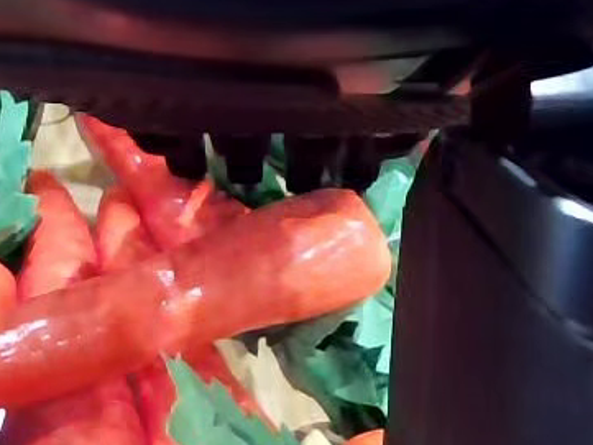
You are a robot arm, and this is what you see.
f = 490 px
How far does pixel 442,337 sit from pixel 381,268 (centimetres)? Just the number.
6.6
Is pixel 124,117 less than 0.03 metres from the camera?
no
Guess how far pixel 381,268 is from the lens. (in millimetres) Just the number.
126
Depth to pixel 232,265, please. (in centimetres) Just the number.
12.4
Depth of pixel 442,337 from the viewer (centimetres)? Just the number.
6.0
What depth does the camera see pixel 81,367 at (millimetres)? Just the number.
116
